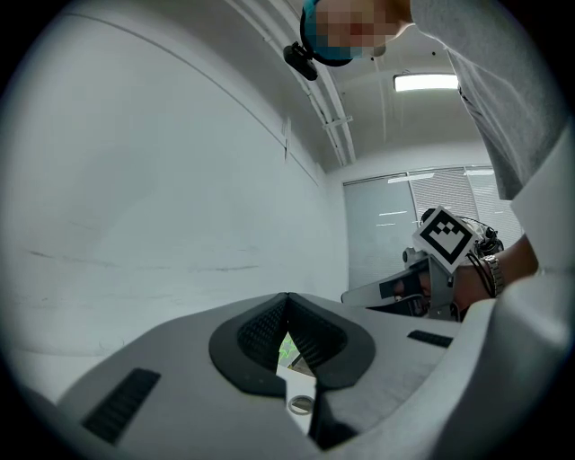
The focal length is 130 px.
Estimate how far from the lens the spot at pixel [260, 305] is. Report lengths in metres. Just the number. Answer: 0.08
Estimate how far from the lens the spot at pixel [388, 164] is. Report lengths in metres. Just the number. Answer: 1.67
Estimate how far from the lens the spot at pixel [308, 141] is. Report lengths in metres. Just the number. Answer: 1.70
Estimate how far from the lens the spot at pixel [326, 117] is. Report lengths in metres. Just the number. Answer: 1.25
Estimate how far from the lens the spot at pixel [395, 146] is. Report lengths in metres. Just the number. Answer: 1.62
Estimate how far from the lens the spot at pixel [275, 305] is. Report lengths in metres. Just the number. Answer: 0.08
How far is the spot at pixel [275, 305] located from the spot at pixel [324, 223], in metres? Just the number. Answer: 1.81
